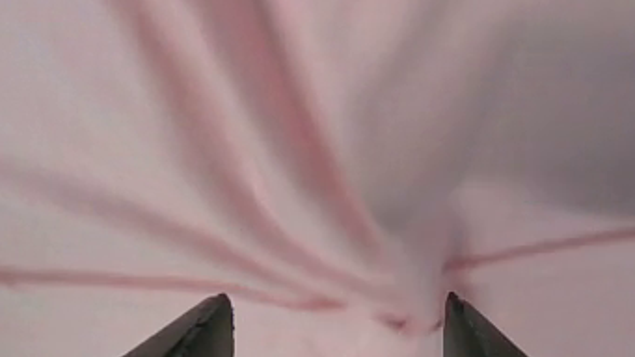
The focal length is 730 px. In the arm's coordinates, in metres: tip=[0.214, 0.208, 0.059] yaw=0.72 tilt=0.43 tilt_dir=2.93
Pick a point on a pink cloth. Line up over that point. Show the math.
Pink cloth: pixel (580, 58)
Spot straight below the gripper: (391, 207)
Offset right in the image ≈ 0.041 m
Offset up in the image ≈ 0.042 m
Image right, in the arm's axes = (cos(yaw), sin(yaw)) = (cos(0.72), sin(0.72)) = (0.752, 0.659)
Image up, in the arm's axes = (-sin(yaw), cos(yaw)) = (-0.659, 0.752)
Move = offset right × image right + offset up × image up = 0.041 × (0.752, 0.659) + 0.042 × (-0.659, 0.752) = (0.003, 0.059) m
Target = tip + move = (0.214, 0.208) + (0.003, 0.059) = (0.217, 0.267) m
Distance to move = √(0.003² + 0.059²) = 0.059 m
Lined up before moving (within 0.02 m)? 0.059 ≥ 0.02, so no
